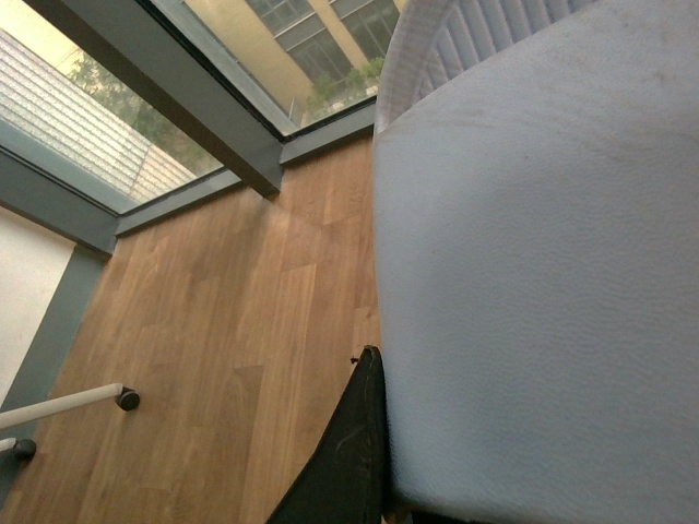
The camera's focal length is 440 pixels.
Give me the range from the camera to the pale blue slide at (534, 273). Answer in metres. The range from the camera to the pale blue slide at (534, 273) is 0.066 m.
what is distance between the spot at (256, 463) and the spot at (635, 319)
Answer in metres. The 3D distance between the spot at (256, 463) and the spot at (635, 319) comes to 0.807 m.
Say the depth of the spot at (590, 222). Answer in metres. The depth at the spot at (590, 222) is 0.065 m.
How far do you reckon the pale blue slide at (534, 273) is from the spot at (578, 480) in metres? The estimated distance from the spot at (578, 480) to the pale blue slide at (534, 273) is 0.030 m.
